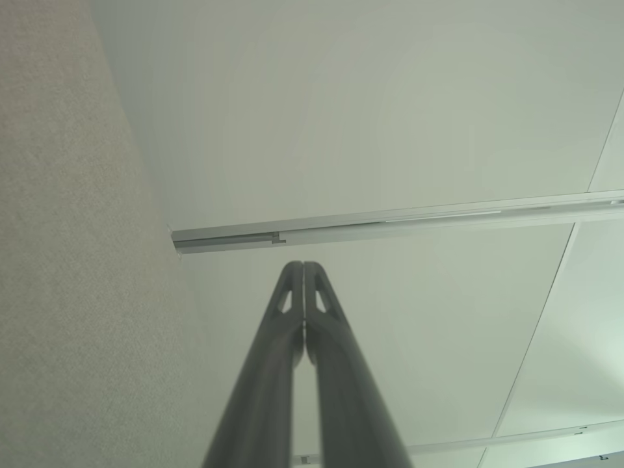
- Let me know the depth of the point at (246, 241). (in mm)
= 751
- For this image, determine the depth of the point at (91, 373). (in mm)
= 217
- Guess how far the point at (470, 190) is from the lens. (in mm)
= 705
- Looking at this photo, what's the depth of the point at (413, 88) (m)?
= 0.587
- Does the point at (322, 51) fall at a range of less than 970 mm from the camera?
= yep
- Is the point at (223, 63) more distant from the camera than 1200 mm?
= nope
